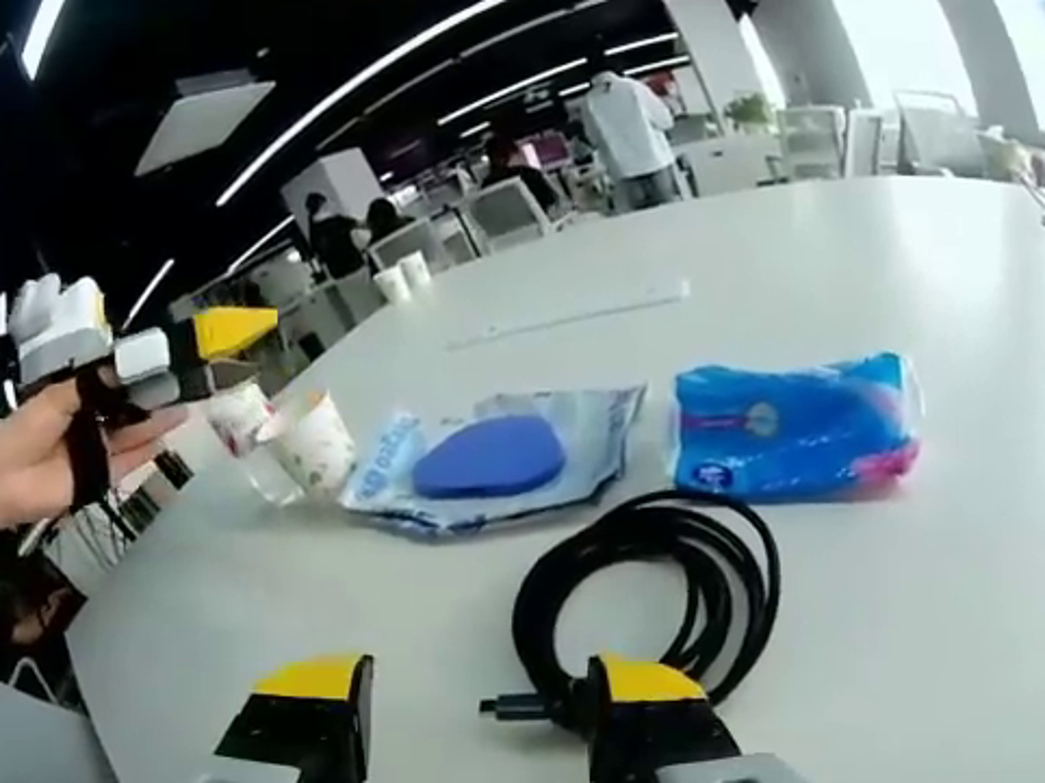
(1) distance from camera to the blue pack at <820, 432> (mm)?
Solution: 184
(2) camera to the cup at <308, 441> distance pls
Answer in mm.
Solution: 327
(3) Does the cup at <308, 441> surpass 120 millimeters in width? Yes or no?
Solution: No
